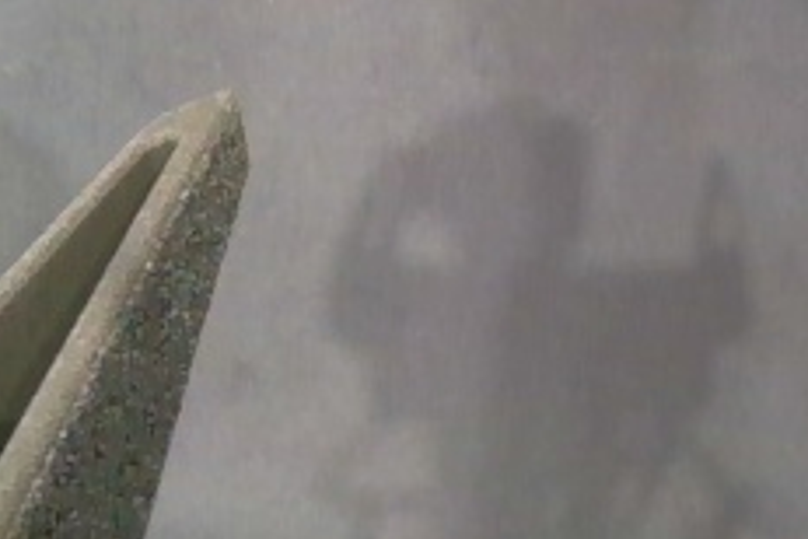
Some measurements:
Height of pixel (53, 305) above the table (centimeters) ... 26.2
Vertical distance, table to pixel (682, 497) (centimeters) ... 0.0
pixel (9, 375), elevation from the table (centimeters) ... 26.8
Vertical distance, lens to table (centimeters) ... 35.8
